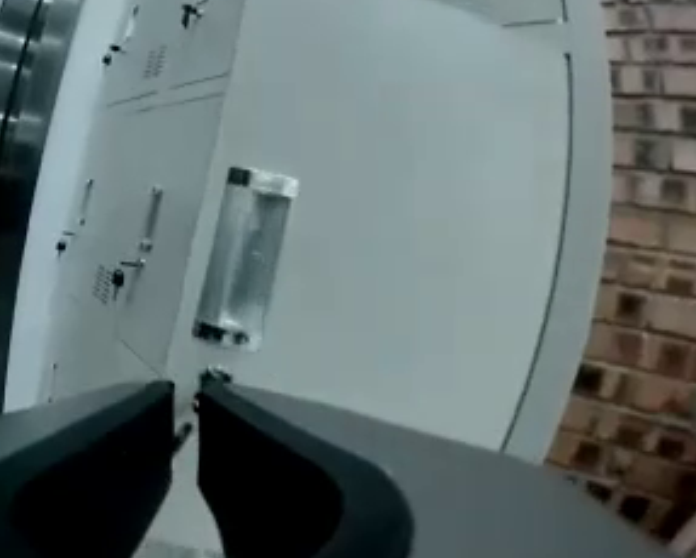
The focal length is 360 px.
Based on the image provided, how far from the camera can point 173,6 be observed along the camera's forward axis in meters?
0.515

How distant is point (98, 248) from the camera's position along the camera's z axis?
58.4cm

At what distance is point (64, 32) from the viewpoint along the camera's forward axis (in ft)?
1.703

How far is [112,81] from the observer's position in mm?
608

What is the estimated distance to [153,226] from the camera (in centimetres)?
50.2

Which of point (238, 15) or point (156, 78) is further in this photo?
point (156, 78)

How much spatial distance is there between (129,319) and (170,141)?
299 millimetres

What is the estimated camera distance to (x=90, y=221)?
0.604m

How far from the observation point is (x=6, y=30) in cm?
50.7

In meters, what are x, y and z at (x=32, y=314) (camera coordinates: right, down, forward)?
(-0.707, 0.121, 0.647)

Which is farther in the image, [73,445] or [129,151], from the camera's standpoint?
[129,151]

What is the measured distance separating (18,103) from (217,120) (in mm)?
545

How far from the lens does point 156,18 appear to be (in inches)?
21.21

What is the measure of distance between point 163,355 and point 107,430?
460 mm

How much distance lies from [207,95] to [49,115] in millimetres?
457

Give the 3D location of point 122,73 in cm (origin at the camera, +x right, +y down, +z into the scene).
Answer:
(-45.2, -43.7, 59.1)

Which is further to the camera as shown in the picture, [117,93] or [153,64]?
[117,93]

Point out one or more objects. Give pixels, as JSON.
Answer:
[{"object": "door", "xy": [430, 185]}]
